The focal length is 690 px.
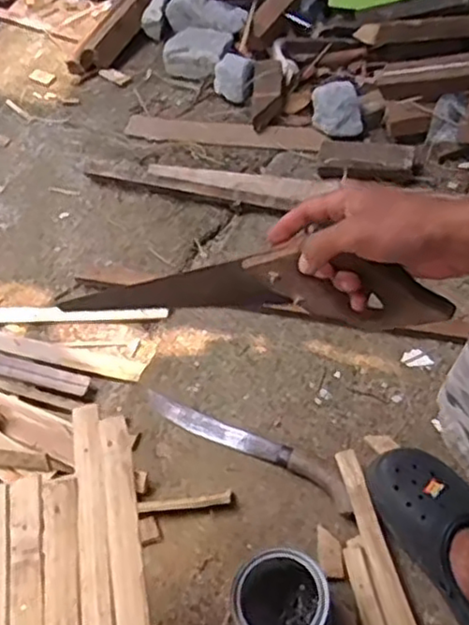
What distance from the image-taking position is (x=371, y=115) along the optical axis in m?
1.342

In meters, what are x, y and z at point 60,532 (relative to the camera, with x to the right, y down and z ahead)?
(-0.162, 0.205, 0.647)

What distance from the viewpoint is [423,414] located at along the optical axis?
3.284 feet

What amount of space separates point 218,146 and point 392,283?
938mm

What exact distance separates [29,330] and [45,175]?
37.7cm

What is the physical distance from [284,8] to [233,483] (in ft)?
3.377

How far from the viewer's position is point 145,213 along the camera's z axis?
130.9 cm

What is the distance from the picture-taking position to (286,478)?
962mm

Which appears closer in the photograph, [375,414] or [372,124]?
[375,414]

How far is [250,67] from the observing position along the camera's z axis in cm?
143.6

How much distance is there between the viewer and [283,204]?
1242 mm

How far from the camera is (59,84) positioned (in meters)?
1.554

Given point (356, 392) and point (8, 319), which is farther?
point (8, 319)

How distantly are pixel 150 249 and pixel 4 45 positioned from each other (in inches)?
30.65

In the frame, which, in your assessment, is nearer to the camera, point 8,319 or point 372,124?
point 8,319

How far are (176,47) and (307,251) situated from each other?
1.139m

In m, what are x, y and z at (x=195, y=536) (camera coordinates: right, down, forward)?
(-0.052, 0.301, 0.928)

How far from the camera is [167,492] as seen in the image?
97.7 centimetres

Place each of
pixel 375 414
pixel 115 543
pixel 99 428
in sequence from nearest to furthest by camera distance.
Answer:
pixel 115 543 < pixel 99 428 < pixel 375 414

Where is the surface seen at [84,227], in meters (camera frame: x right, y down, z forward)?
(-0.281, -0.160, 1.297)

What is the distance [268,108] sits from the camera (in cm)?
136.3

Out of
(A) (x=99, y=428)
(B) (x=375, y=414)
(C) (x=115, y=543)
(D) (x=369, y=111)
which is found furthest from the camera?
(D) (x=369, y=111)

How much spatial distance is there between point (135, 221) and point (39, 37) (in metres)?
0.667
